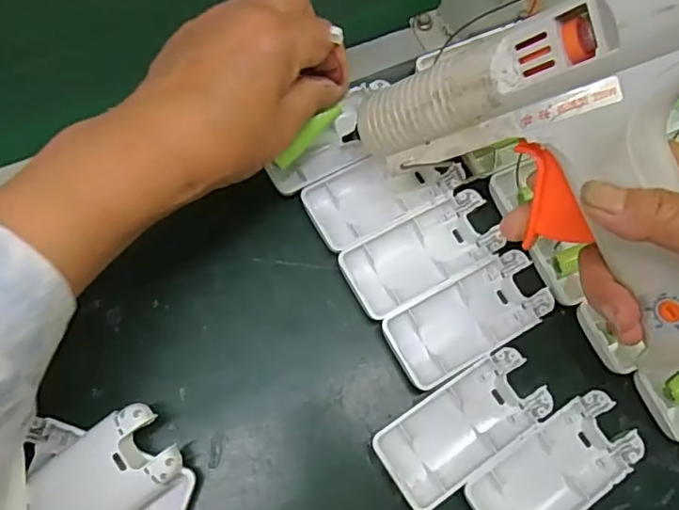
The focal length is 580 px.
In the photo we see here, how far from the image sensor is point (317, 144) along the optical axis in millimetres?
364

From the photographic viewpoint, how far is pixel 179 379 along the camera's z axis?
0.32m

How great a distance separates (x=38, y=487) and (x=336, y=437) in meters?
0.15

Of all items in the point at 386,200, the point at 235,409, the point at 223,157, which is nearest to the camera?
the point at 223,157

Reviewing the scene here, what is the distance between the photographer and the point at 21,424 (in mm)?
233

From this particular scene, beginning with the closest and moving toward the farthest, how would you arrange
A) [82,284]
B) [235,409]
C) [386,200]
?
[82,284] → [235,409] → [386,200]

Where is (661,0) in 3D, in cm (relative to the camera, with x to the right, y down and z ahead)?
(11.4, -9.0, 20.6)

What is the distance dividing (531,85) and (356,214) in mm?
136

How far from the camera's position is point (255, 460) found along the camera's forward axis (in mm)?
308

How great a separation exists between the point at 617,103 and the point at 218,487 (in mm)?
262

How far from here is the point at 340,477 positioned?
1.013ft

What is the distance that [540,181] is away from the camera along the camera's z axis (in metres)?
0.27

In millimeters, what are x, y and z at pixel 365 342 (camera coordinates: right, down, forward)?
(15, 49, 331)

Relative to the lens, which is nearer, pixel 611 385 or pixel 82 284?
pixel 82 284

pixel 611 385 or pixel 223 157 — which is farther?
pixel 611 385

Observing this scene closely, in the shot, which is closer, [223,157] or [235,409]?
[223,157]

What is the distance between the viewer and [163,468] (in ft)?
0.91

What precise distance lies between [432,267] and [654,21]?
0.571 ft

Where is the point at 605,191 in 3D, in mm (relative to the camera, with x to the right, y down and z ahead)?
(107, -26, 234)

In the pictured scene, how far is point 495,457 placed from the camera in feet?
1.00

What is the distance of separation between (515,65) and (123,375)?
253mm

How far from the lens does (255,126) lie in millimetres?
257

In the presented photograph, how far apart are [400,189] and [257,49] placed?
143mm
